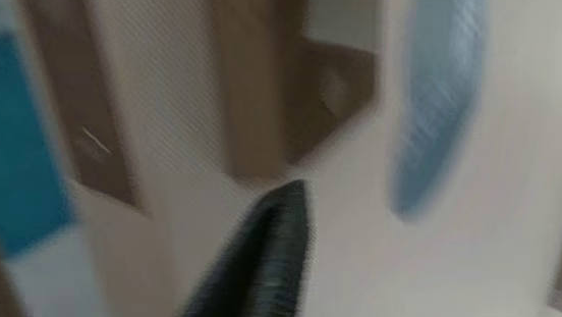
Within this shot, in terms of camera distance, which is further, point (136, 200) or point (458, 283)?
point (458, 283)

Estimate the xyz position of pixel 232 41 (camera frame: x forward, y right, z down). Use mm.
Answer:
(213, -13, -35)

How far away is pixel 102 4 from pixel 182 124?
0.161ft

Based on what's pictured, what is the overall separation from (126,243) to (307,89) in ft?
0.27

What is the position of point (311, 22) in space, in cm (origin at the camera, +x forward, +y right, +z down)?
(21.9, 1.1, -4.3)

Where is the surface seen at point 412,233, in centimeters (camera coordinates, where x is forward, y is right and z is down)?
(48.5, 9.9, 5.6)

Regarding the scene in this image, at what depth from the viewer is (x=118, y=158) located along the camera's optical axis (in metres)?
0.22

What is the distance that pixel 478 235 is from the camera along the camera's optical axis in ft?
2.13

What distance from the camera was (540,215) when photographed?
35.83 inches

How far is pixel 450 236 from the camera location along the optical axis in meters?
0.56

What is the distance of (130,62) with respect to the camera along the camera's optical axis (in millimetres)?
201

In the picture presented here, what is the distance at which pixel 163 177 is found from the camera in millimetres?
226

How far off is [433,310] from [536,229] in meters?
0.40

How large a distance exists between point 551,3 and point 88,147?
531 millimetres

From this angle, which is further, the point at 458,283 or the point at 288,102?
the point at 458,283

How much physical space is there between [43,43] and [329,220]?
19.8 centimetres

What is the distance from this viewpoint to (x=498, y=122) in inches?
22.98

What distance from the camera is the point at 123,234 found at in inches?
9.54

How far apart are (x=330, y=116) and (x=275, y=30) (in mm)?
51

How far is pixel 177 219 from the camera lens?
0.781 ft
